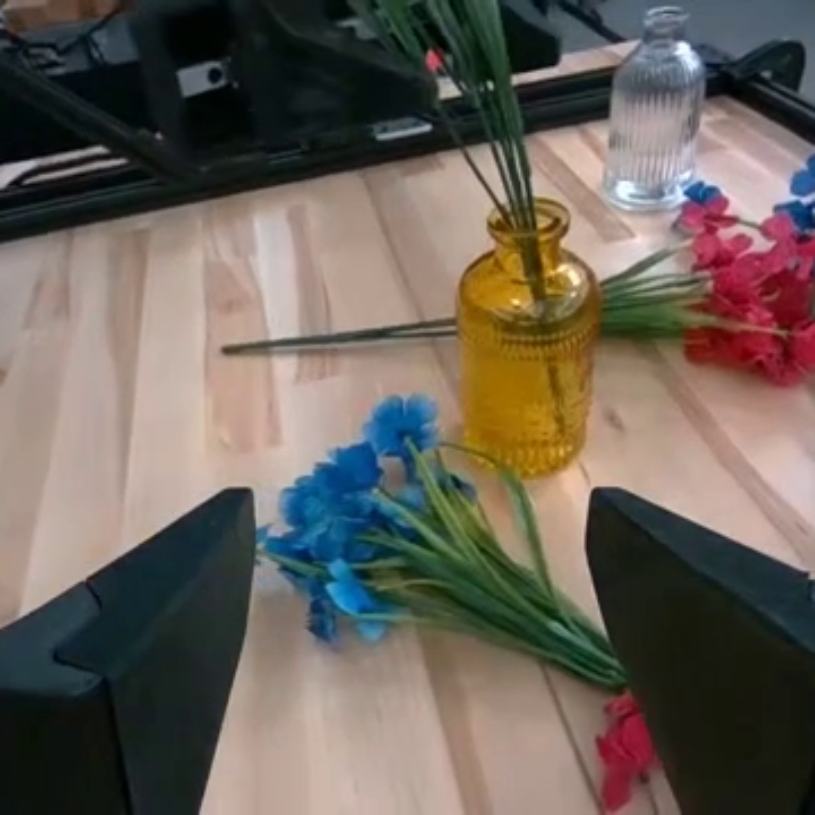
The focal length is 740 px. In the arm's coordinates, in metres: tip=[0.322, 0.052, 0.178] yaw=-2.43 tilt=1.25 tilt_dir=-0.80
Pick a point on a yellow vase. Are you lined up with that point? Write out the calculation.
Yellow vase: at (526, 327)
Where the gripper would land if lowered vertically: below the image
Error right in the image ≈ 0.040 m
Error up in the image ≈ 0.189 m
Image right, in the arm's axes = (cos(yaw), sin(yaw)) = (cos(-2.43), sin(-2.43)) = (-0.757, -0.653)
Image up, in the arm's axes = (-sin(yaw), cos(yaw)) = (0.653, -0.757)
Move = error right × image right + error up × image up = 0.040 × (-0.757, -0.653) + 0.189 × (0.653, -0.757) = (0.093, -0.169) m
New position = tip + move = (0.322, 0.052) + (0.093, -0.169) = (0.415, -0.117) m
Length of the move = √(0.093² + (-0.169)²) = 0.193 m
Lined up (within 0.02 m)? 0.193 ≥ 0.02, so no
